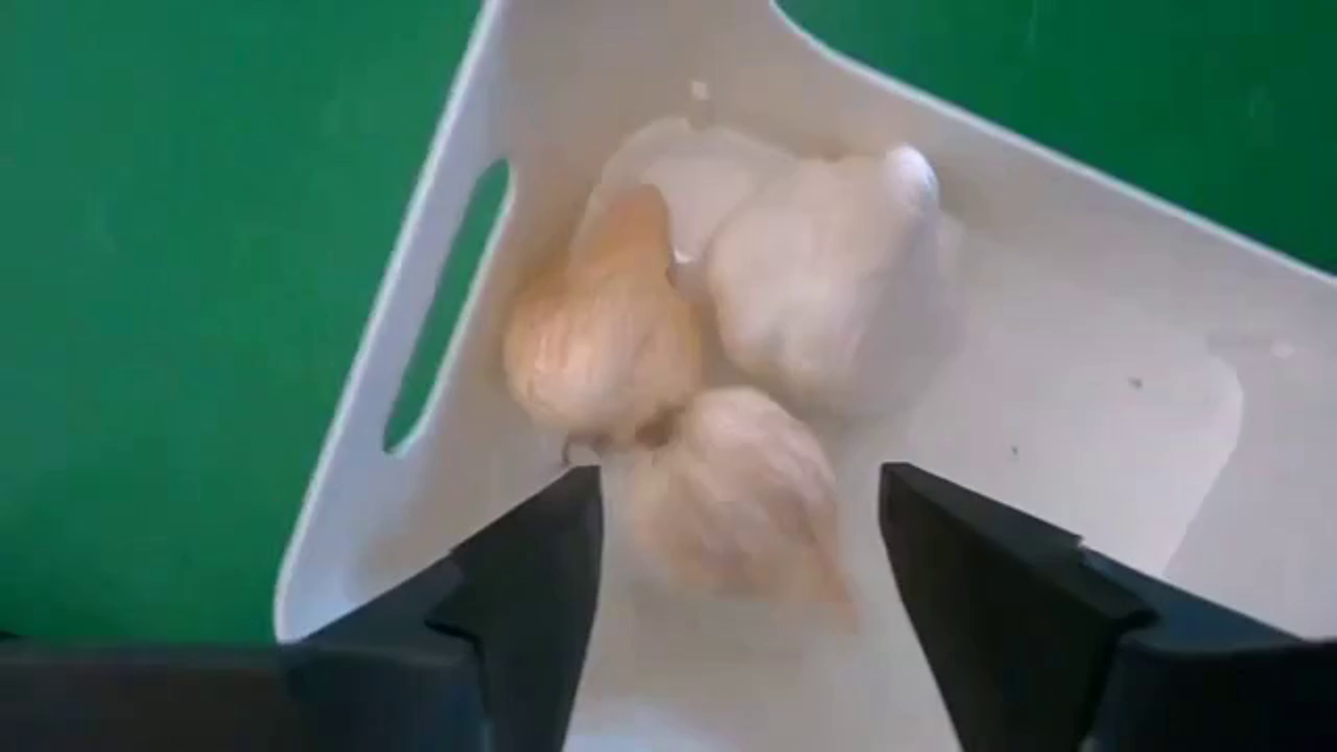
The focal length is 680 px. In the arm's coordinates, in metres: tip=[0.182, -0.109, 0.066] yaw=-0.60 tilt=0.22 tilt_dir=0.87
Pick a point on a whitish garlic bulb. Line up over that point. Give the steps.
Whitish garlic bulb: at (732, 489)
Spot straight below the gripper: (723, 464)
Error right in the picture: about 0.002 m
Error up in the picture: about -0.006 m
Picture right, in the arm's axes = (cos(yaw), sin(yaw)) = (cos(-0.60), sin(-0.60)) = (0.825, -0.565)
Picture up, in the arm's axes = (-sin(yaw), cos(yaw)) = (0.565, 0.825)
Move = error right * picture right + error up * picture up = 0.002 * (0.825, -0.565) + (-0.006) * (0.565, 0.825) = (-0.002, -0.006) m
New position = tip + move = (0.182, -0.109) + (-0.002, -0.006) = (0.180, -0.115) m
Distance to move = sqrt((-0.002)^2 + (-0.006)^2) = 0.006 m
Lined up before moving (within 0.02 m)? 0.006 < 0.02, so yes
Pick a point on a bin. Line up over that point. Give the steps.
Bin: at (1124, 406)
Spot straight below the gripper: (723, 464)
Error right in the picture: about 0.111 m
Error up in the picture: about 0.003 m
Picture right, in the arm's axes = (cos(yaw), sin(yaw)) = (cos(-0.60), sin(-0.60)) = (0.825, -0.565)
Picture up, in the arm's axes = (-sin(yaw), cos(yaw)) = (0.565, 0.825)
Move = error right * picture right + error up * picture up = 0.111 * (0.825, -0.565) + 0.003 * (0.565, 0.825) = (0.093, -0.060) m
New position = tip + move = (0.182, -0.109) + (0.093, -0.060) = (0.275, -0.169) m
Distance to move = sqrt(0.093^2 + (-0.060)^2) = 0.111 m
Lined up before moving (within 0.02 m)? 0.111 >= 0.02, so no
